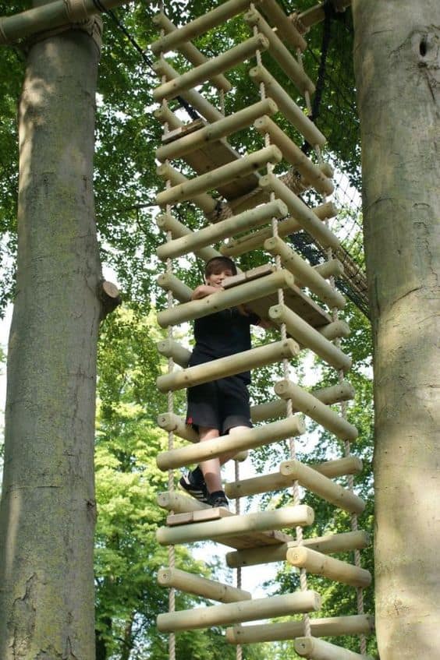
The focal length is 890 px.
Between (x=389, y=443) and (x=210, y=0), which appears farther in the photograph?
(x=210, y=0)

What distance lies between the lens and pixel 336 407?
1119 cm

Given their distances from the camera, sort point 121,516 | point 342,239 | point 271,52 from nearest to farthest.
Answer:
point 271,52 < point 342,239 < point 121,516

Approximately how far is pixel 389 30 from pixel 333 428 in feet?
5.32

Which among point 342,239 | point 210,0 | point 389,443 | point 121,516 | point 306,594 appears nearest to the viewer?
point 389,443

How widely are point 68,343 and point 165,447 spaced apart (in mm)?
10866

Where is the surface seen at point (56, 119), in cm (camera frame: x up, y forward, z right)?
(96, 404, -75)

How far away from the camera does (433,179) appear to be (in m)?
2.75

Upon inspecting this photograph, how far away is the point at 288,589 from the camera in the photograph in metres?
11.4

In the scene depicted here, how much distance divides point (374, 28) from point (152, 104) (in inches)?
212

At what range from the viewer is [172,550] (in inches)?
132

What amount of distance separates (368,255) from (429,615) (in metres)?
1.13

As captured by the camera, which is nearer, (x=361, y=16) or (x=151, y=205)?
(x=361, y=16)

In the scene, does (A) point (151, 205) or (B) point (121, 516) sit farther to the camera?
(B) point (121, 516)

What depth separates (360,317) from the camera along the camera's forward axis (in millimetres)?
10047

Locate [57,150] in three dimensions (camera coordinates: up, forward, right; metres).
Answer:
(0.81, 3.97, -0.73)

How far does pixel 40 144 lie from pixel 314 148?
151 cm

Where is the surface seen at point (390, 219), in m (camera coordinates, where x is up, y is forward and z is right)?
(0.34, 2.73, 0.53)

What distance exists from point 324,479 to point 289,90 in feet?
14.7

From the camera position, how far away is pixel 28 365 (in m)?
3.51

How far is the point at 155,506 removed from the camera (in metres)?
13.8

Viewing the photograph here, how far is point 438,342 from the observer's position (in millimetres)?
2465

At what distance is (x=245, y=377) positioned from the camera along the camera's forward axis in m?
3.98
